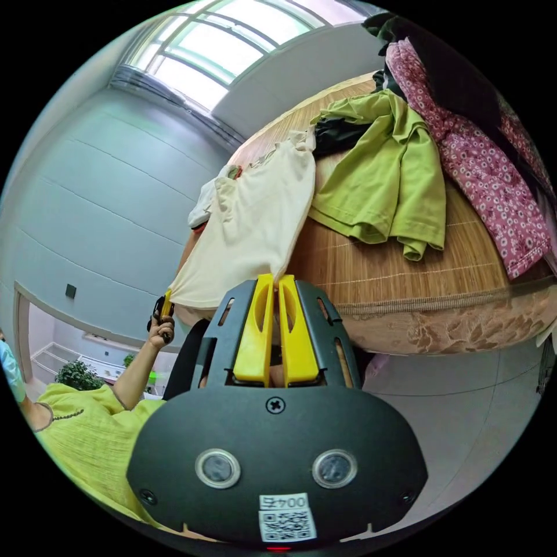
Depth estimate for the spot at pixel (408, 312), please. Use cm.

16.2

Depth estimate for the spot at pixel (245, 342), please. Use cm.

7.3

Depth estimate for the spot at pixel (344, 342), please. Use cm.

7.1

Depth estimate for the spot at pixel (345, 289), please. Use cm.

22.7

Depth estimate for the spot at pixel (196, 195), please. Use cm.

147.6

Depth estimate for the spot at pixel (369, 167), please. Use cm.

23.9

